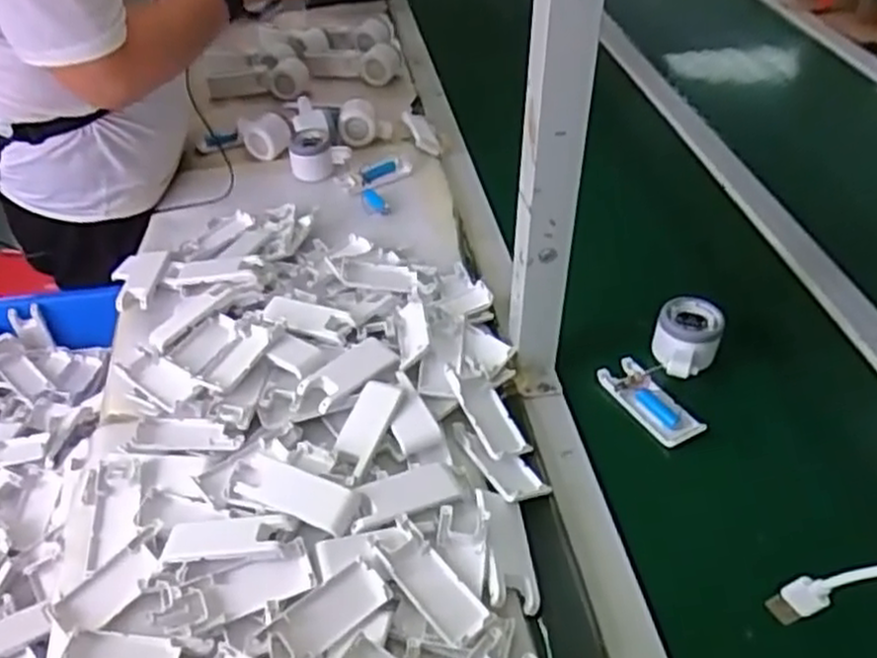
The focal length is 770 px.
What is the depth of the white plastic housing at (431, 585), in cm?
57.6
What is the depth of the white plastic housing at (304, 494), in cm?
62.3
